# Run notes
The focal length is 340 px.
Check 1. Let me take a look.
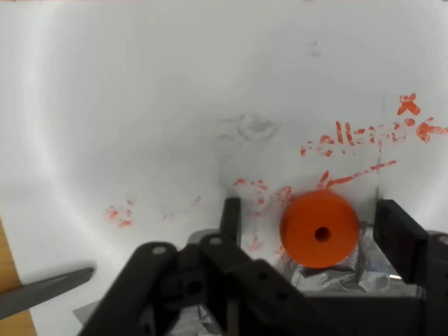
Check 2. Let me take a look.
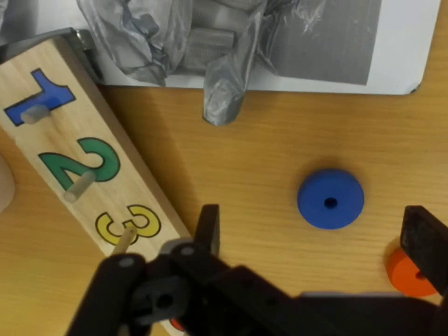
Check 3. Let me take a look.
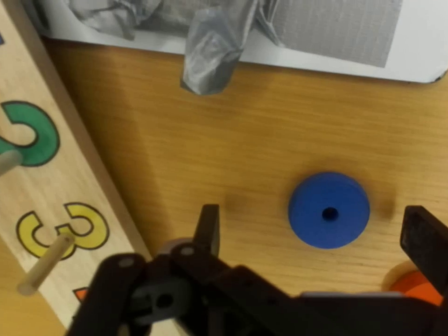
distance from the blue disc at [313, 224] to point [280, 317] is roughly 0.083 metres
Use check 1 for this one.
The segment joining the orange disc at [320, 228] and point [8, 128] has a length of 0.147 metres.
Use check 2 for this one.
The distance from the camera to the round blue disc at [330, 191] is 0.187 metres.
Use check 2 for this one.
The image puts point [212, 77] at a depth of 0.158 metres.
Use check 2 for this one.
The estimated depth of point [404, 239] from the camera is 0.152 metres.
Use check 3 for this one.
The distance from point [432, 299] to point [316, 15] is 0.142 metres.
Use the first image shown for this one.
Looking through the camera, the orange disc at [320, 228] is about 0.160 metres away.
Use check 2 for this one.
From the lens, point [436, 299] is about 0.217 metres away.
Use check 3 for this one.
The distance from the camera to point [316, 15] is 0.132 metres.
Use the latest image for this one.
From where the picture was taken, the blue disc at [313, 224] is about 0.155 metres away.
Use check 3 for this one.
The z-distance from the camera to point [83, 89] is 0.154 metres.
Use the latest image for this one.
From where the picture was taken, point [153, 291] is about 0.111 metres away.
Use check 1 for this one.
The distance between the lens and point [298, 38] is 0.139 metres.
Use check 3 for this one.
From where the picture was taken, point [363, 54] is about 0.135 metres away.
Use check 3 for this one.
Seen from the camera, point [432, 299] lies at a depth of 0.160 metres.
